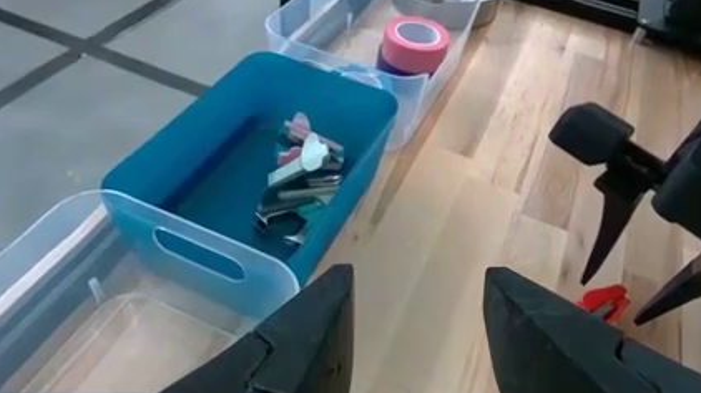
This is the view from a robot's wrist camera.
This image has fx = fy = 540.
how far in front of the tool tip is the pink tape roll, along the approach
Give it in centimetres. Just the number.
42.4
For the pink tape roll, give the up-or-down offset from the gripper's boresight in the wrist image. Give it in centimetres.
3.0 up
